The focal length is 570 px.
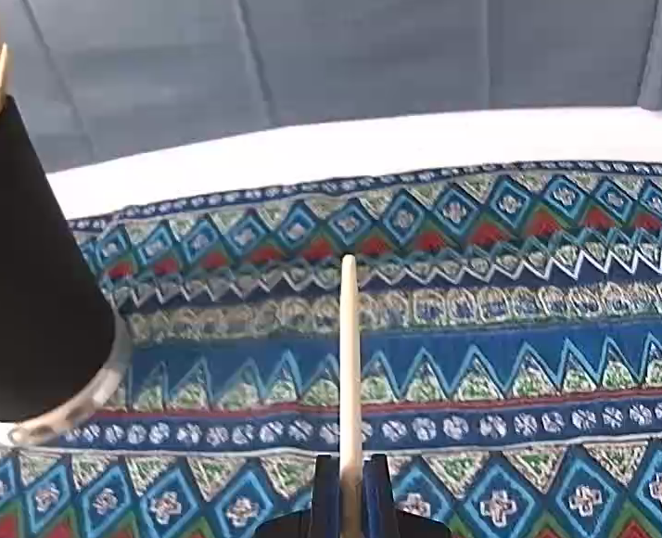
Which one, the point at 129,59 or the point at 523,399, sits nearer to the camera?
the point at 523,399

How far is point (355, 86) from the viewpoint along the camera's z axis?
49.4cm

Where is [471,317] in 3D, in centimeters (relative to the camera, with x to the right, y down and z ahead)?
(7.6, 2.6, 30.2)

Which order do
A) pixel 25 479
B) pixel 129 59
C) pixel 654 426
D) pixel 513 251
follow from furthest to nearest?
1. pixel 129 59
2. pixel 513 251
3. pixel 25 479
4. pixel 654 426

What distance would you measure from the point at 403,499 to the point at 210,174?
1.369 ft

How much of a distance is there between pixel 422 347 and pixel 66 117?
1.484ft

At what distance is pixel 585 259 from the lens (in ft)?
1.045

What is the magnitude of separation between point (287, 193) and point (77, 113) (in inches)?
10.90

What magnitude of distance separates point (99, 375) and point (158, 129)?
312 millimetres

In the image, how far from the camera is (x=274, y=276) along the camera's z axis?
35.8 cm

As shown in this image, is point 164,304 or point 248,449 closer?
point 248,449

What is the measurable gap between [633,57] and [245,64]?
0.347 m

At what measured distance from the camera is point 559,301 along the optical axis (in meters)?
0.300

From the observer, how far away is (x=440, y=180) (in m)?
0.395

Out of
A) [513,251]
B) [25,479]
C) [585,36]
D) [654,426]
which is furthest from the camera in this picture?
[585,36]

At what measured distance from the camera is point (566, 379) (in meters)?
0.257

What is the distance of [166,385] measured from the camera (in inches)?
11.77

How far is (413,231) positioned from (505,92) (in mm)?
198

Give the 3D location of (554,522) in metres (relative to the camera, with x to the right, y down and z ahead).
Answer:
(0.091, 0.100, 0.200)

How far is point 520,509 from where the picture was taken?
209 millimetres

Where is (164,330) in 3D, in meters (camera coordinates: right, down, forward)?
(-0.102, 0.036, 0.339)

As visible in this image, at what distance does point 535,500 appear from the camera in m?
0.211
